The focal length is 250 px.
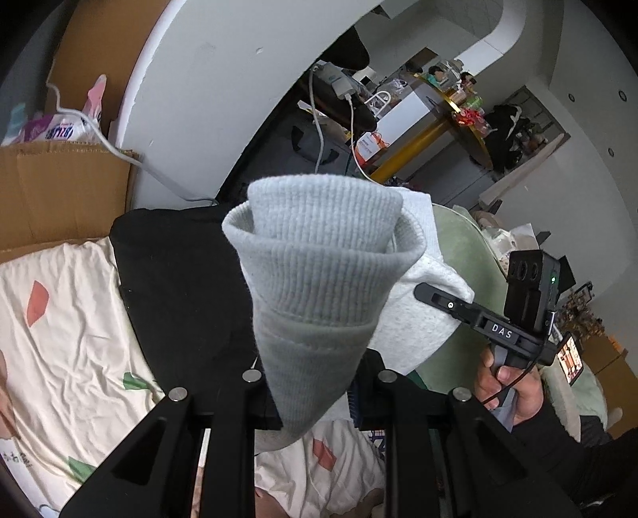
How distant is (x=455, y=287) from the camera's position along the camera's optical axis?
209 millimetres

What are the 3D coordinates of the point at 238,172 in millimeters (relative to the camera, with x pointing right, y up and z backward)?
(-237, 282, -659)

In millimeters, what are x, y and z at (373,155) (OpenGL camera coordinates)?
(470, 965, -1923)

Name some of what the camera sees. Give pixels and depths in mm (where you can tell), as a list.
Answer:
- grey sweatshirt (315,287): 57 mm
- bed (60,319)

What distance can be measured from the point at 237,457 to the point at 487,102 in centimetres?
297.5

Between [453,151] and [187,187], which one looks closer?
[187,187]

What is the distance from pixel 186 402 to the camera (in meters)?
0.064

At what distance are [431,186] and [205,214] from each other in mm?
2728

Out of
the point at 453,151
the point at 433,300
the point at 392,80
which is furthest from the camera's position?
the point at 453,151

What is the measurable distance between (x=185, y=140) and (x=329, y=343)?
1.357 ft

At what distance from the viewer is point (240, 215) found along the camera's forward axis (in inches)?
2.87

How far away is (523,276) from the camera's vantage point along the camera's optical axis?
199 millimetres

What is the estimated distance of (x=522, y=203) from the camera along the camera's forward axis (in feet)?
5.981

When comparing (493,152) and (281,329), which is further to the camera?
(493,152)

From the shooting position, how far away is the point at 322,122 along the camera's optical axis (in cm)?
67.7

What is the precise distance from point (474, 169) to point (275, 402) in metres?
2.980

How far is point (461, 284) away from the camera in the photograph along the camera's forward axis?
20.8cm

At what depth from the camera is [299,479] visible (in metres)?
0.358
